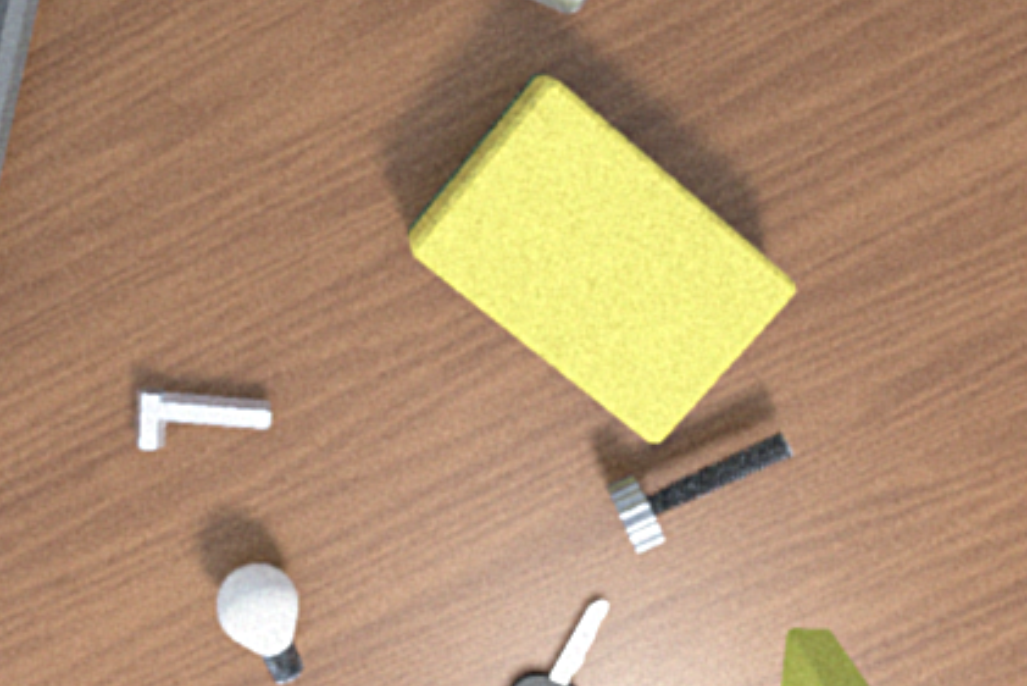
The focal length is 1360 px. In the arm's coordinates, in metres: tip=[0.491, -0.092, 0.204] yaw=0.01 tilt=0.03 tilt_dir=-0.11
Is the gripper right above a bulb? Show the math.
Bulb: at (262, 616)
Where the gripper would land: (342, 237)
Gap right in the image ~ -0.024 m
Gap up in the image ~ -0.118 m
Image right, in the arm's axes = (cos(yaw), sin(yaw)) = (cos(0.01), sin(0.01)) = (1.000, 0.010)
Image up, in the arm's axes = (-sin(yaw), cos(yaw)) = (-0.010, 1.000)
Move = gap right * image right + gap up * image up = -0.024 * (1.000, 0.010) + (-0.118) * (-0.010, 1.000) = (-0.023, -0.118) m
New position = tip + move = (0.491, -0.092) + (-0.023, -0.118) = (0.468, -0.210) m
Distance to move = sqrt((-0.023)**2 + (-0.118)**2) = 0.120 m
Lined up (within 0.02 m)? 0.120 >= 0.02, so no
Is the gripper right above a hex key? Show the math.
Hex key: at (193, 411)
Where the gripper would land: (342, 237)
Gap right in the image ~ -0.047 m
Gap up in the image ~ -0.055 m
Image right, in the arm's axes = (cos(yaw), sin(yaw)) = (cos(0.01), sin(0.01)) = (1.000, 0.010)
Image up, in the arm's axes = (-sin(yaw), cos(yaw)) = (-0.010, 1.000)
Move = gap right * image right + gap up * image up = -0.047 * (1.000, 0.010) + (-0.055) * (-0.010, 1.000) = (-0.046, -0.055) m
New position = tip + move = (0.491, -0.092) + (-0.046, -0.055) = (0.445, -0.147) m
Distance to move = sqrt((-0.046)**2 + (-0.055)**2) = 0.072 m
Lined up (within 0.02 m)? 0.072 >= 0.02, so no
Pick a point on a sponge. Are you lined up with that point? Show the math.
Sponge: at (598, 259)
Where the gripper would land: (342, 237)
Gap right in the image ~ 0.076 m
Gap up in the image ~ 0.000 m
Image right, in the arm's axes = (cos(yaw), sin(yaw)) = (cos(0.01), sin(0.01)) = (1.000, 0.010)
Image up, in the arm's axes = (-sin(yaw), cos(yaw)) = (-0.010, 1.000)
Move = gap right * image right + gap up * image up = 0.076 * (1.000, 0.010) + 0.000 * (-0.010, 1.000) = (0.076, 0.001) m
New position = tip + move = (0.491, -0.092) + (0.076, 0.001) = (0.567, -0.091) m
Distance to move = sqrt(0.076**2 + 0.001**2) = 0.076 m
Lined up (within 0.02 m)? 0.076 >= 0.02, so no
